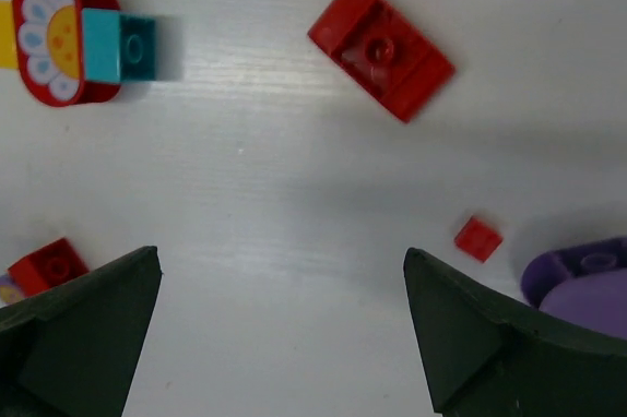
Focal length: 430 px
Would the lego at pixel (361, 32) go between two walls 5 centimeters apart? Answer yes or no. yes
Length of the lego at pixel (361, 32)? 5.8 centimeters
Estimate how far the small teal brick at pixel (118, 39) lies from the lego at pixel (361, 32) in the physical scene. 10.9 centimeters
With the gripper opened to 6.4 centimeters, will the small teal brick at pixel (118, 39) fit between the fingers? Answer yes or no. yes
